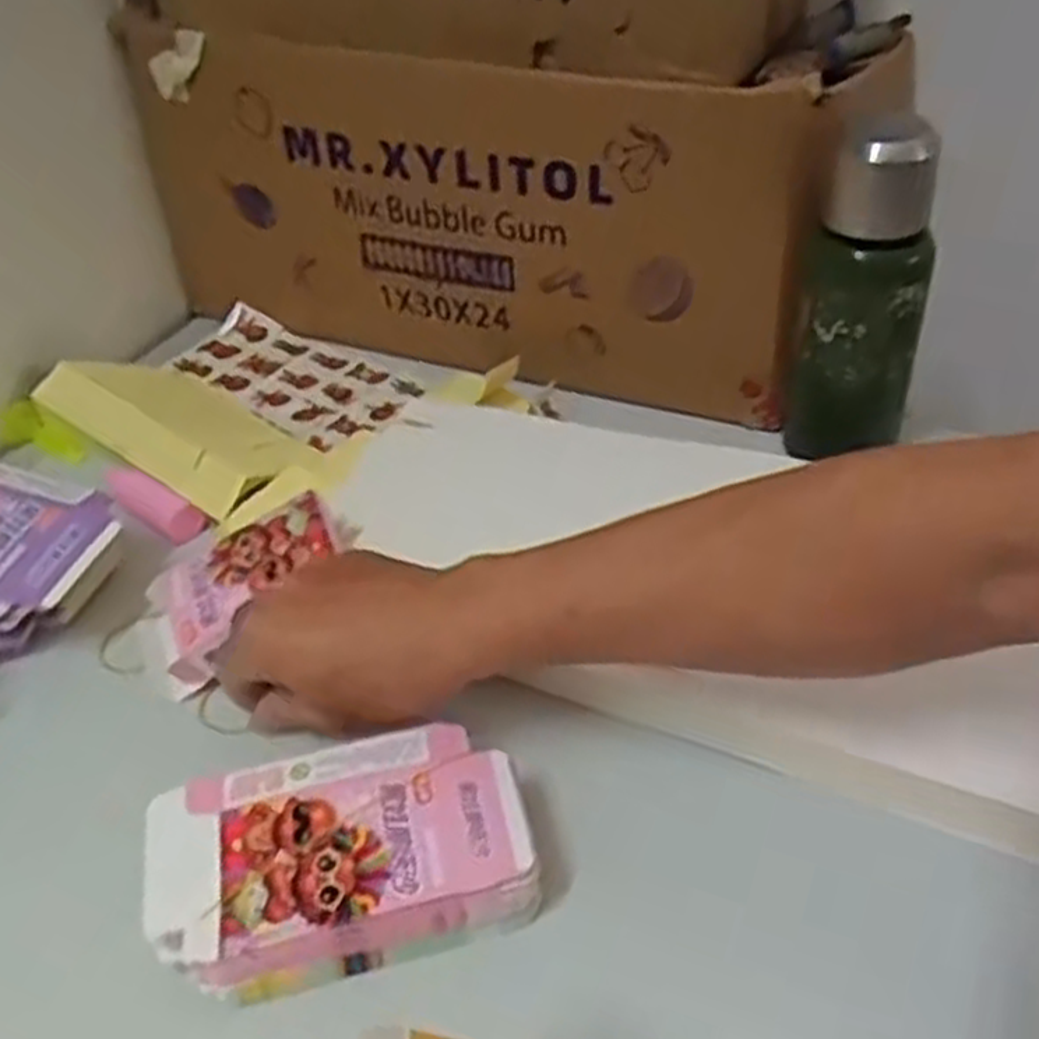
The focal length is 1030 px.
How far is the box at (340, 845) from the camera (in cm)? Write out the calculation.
Edges: (141, 913), (529, 820)
True span ≈ 16.5 cm
Apparent span = √((529 - 141)² + (913 - 820)²) = 399 px
Distance from the camera = focal length × true span / apparent span = 1030 × 16.5 / 399 = 42.6 cm
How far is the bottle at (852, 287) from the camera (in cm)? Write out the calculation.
Edges: (892, 114), (835, 456)
True span ≈ 21.4 cm
Apparent span = √((892 - 835)² + (456 - 114)²) = 347 px
Distance from the camera = focal length × true span / apparent span = 1030 × 21.4 / 347 = 63.5 cm
